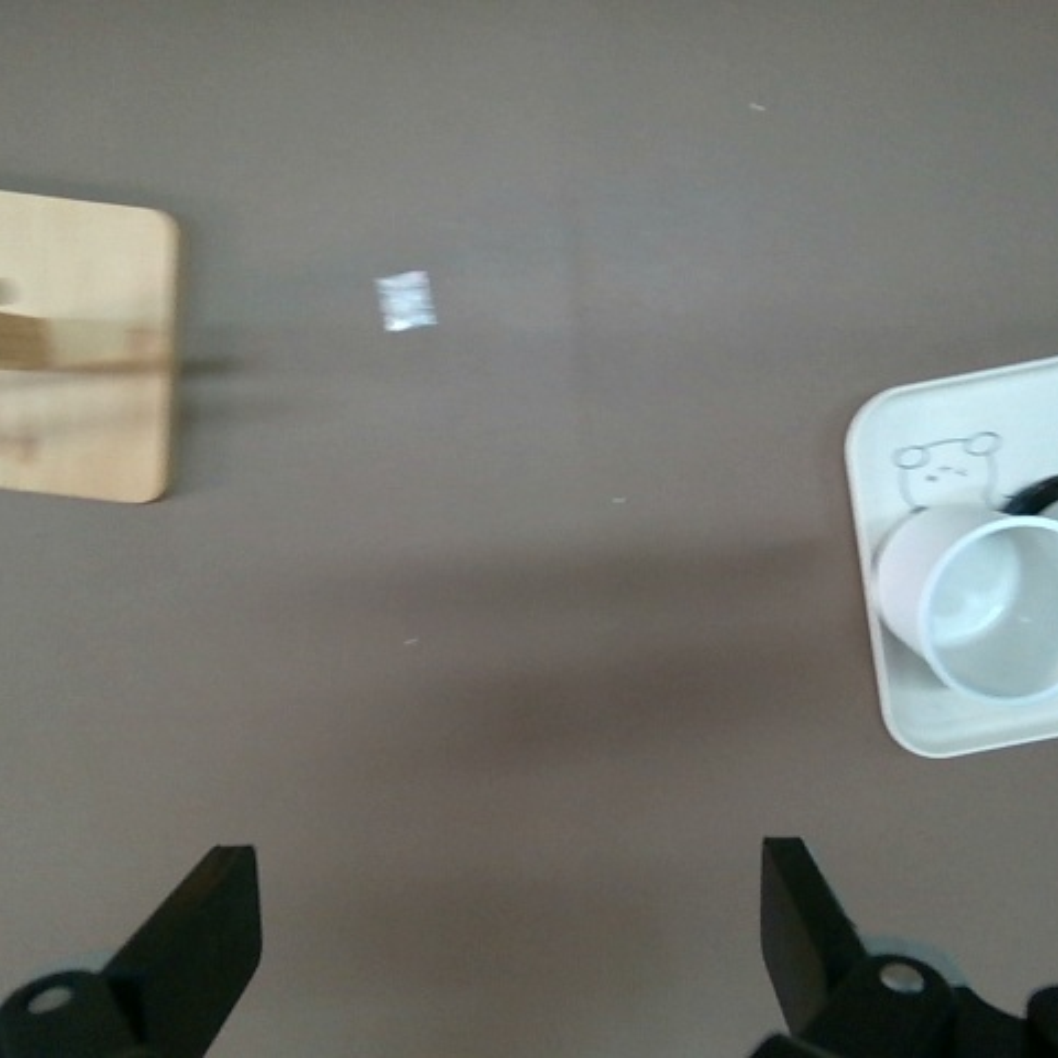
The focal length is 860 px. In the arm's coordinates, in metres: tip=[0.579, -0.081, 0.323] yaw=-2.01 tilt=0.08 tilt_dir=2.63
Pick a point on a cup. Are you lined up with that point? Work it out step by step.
Cup: pixel (999, 596)
Going straight down, the gripper lands at: (554, 549)
Error right in the picture: about 0.259 m
Error up in the picture: about -0.034 m
Picture right, in the arm's axes = (cos(yaw), sin(yaw)) = (cos(-2.01), sin(-2.01)) = (-0.425, -0.905)
Picture up, in the arm's axes = (-sin(yaw), cos(yaw)) = (0.905, -0.425)
Move = error right * picture right + error up * picture up = 0.259 * (-0.425, -0.905) + (-0.034) * (0.905, -0.425) = (-0.141, -0.220) m
New position = tip + move = (0.579, -0.081) + (-0.141, -0.220) = (0.438, -0.301) m
Distance to move = sqrt((-0.141)^2 + (-0.220)^2) = 0.261 m
Lined up (within 0.02 m)? 0.261 >= 0.02, so no
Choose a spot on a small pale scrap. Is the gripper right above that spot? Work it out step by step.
Small pale scrap: pixel (408, 303)
Going straight down, the gripper lands at: (554, 549)
Error right in the picture: about -0.077 m
Error up in the picture: about 0.140 m
Picture right, in the arm's axes = (cos(yaw), sin(yaw)) = (cos(-2.01), sin(-2.01)) = (-0.425, -0.905)
Picture up, in the arm's axes = (-sin(yaw), cos(yaw)) = (0.905, -0.425)
Move = error right * picture right + error up * picture up = -0.077 * (-0.425, -0.905) + 0.140 * (0.905, -0.425) = (0.159, 0.010) m
New position = tip + move = (0.579, -0.081) + (0.159, 0.010) = (0.738, -0.071) m
Distance to move = sqrt(0.159^2 + 0.010^2) = 0.159 m
Lined up (within 0.02 m)? 0.159 >= 0.02, so no
